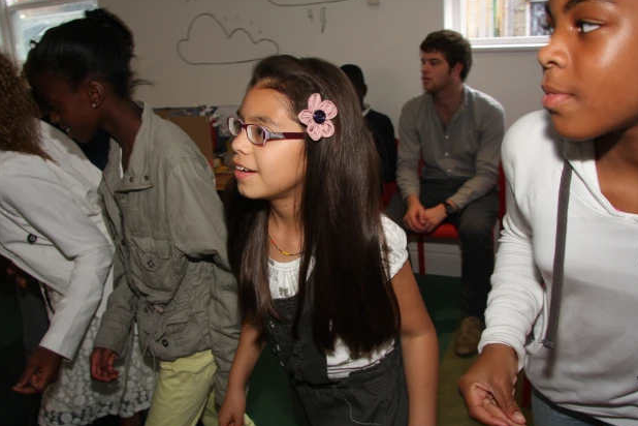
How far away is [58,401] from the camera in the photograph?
74.6 inches

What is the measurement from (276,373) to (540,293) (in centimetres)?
182

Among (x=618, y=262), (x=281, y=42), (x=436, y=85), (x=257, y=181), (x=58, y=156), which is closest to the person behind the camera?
(x=618, y=262)

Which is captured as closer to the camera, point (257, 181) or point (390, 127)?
point (257, 181)

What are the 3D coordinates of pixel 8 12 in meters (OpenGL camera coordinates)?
(-3.18, 2.05, -5.54)

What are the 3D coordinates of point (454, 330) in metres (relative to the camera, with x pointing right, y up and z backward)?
(0.73, -0.63, -2.93)

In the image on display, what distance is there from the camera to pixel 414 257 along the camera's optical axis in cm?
376

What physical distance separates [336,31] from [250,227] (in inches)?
103

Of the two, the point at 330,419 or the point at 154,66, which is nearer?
the point at 330,419

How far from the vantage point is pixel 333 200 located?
116cm

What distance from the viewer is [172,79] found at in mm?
4381

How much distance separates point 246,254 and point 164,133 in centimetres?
49

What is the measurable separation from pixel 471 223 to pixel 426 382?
1.71 metres

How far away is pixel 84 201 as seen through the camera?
1.81 m

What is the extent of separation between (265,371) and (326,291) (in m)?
1.66

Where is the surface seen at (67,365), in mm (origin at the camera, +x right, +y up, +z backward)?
(-867, -524, -1896)

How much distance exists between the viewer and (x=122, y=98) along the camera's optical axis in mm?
1591

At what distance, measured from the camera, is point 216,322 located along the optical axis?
5.07 ft

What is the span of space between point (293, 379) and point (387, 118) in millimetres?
2394

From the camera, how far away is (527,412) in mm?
2263

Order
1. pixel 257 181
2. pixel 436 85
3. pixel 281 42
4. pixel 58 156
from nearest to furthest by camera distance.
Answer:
pixel 257 181, pixel 58 156, pixel 436 85, pixel 281 42

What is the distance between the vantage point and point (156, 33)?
4.38m
